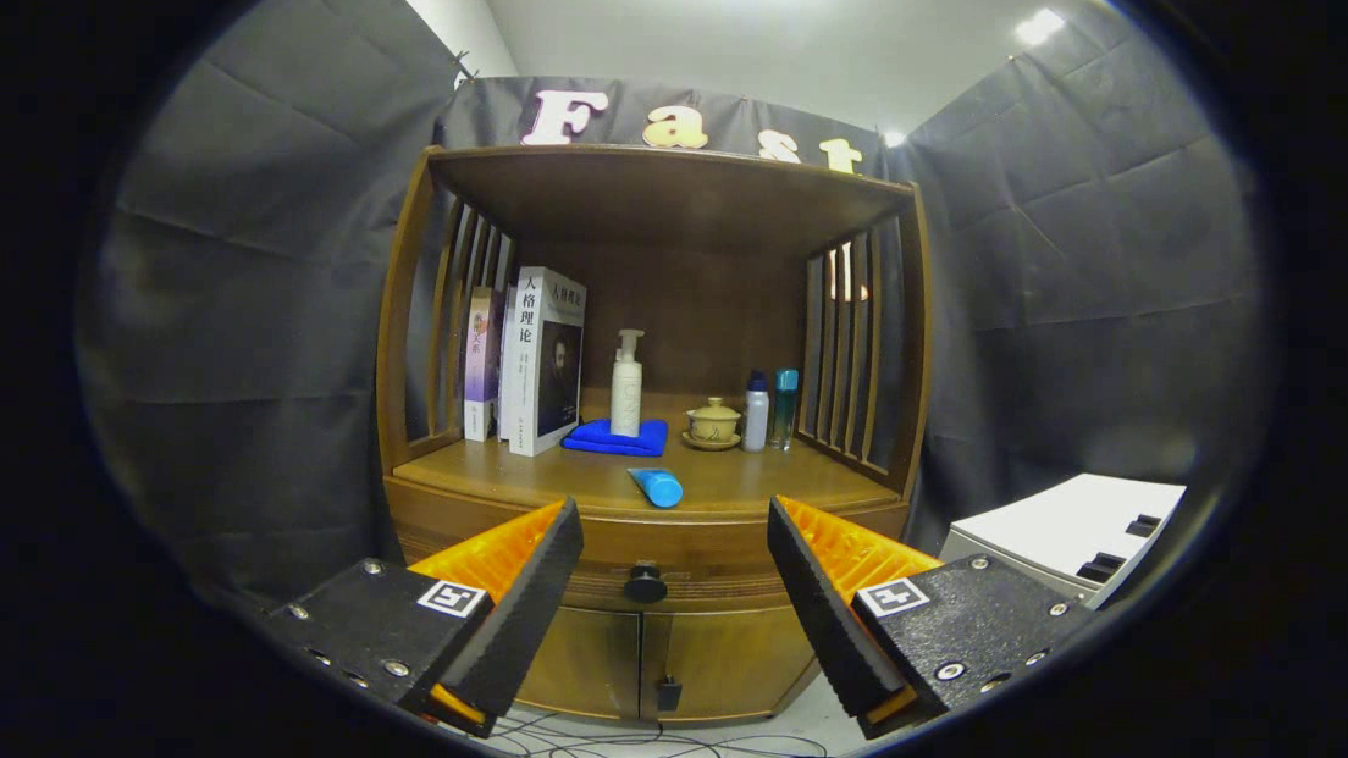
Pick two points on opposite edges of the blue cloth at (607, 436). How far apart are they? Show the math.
Real size ≈ 14.1 cm
Edges: (567, 436), (666, 438)
Size in pixels = √((666 - 567)² + (438 - 436)²) = 99 px
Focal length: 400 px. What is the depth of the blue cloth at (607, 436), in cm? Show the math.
Depth = focal length · real size / size in pixels = 400 · 14.1 / 99 = 57.0 cm
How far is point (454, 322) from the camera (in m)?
0.472
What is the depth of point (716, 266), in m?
0.711
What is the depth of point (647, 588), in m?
0.275
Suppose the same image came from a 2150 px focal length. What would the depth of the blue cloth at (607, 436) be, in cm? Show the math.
Depth = focal length · real size / size in pixels = 2150 · 14.1 / 99 = 306.2 cm
